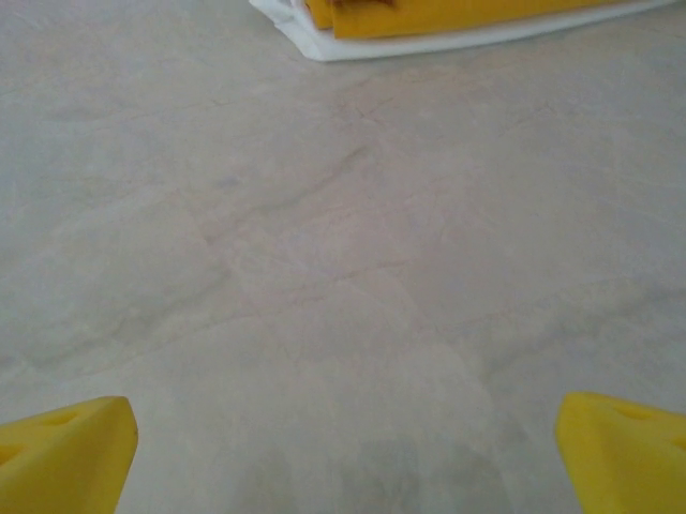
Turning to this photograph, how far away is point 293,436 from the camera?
0.523 ft

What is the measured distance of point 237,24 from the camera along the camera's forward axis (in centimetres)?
27.9

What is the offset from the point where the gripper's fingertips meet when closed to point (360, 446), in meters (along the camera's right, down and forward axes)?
(0.007, 0.035, 0.063)

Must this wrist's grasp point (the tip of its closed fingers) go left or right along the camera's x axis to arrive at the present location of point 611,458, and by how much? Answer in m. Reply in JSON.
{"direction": "right", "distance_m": 0.048}

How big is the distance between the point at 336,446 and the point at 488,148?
0.159m

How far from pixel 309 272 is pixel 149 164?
11.3 cm

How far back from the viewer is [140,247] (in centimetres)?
20.4

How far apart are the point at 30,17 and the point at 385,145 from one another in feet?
0.930

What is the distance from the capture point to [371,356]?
0.171m

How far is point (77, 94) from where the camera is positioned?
0.260 meters

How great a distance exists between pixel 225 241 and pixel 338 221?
55 mm

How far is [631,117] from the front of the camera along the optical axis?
21.6 cm

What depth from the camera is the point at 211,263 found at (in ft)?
0.645

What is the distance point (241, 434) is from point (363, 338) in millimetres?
60

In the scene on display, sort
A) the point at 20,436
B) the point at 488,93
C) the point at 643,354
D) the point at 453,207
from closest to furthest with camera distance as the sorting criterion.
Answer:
the point at 20,436, the point at 643,354, the point at 453,207, the point at 488,93

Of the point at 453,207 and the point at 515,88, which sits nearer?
the point at 453,207

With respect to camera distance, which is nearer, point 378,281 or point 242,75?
point 378,281

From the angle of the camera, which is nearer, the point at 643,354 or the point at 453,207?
the point at 643,354

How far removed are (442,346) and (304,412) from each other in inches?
2.39

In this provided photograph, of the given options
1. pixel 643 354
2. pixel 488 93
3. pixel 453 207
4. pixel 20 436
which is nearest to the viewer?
pixel 20 436

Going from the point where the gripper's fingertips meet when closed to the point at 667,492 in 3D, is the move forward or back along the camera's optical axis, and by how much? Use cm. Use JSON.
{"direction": "back", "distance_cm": 3.0}

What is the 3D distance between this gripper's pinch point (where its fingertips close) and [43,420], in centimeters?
5.9

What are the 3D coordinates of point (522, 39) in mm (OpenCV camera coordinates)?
(110, -132, 250)

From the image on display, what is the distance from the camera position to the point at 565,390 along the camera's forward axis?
15.9cm

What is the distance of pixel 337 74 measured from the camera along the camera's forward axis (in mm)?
248

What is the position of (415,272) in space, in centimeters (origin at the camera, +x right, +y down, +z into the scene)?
(3.4, 0.6, 18.6)

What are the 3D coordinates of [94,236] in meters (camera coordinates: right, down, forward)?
(-0.122, -0.011, 0.209)
